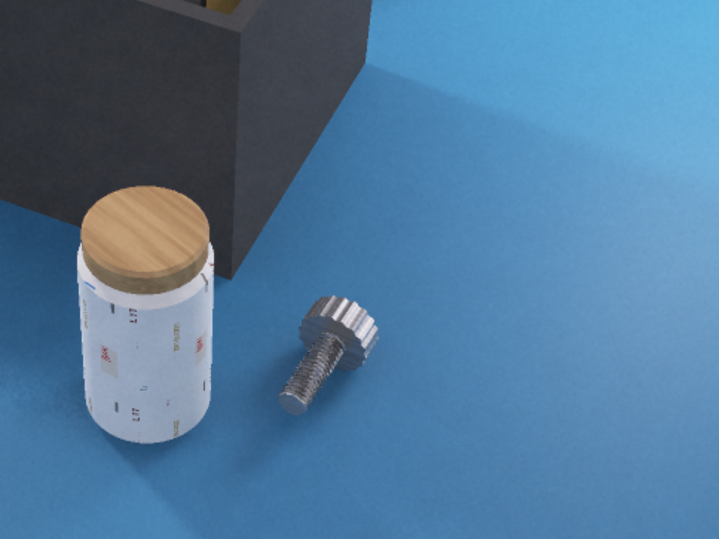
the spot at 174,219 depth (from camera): 761 mm.
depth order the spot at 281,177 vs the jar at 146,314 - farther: The spot at 281,177.
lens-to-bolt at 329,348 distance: 846 mm.
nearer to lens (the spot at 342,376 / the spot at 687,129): The spot at 342,376.
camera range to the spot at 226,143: 836 mm.
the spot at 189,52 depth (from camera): 804 mm.
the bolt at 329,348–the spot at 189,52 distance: 163 mm.
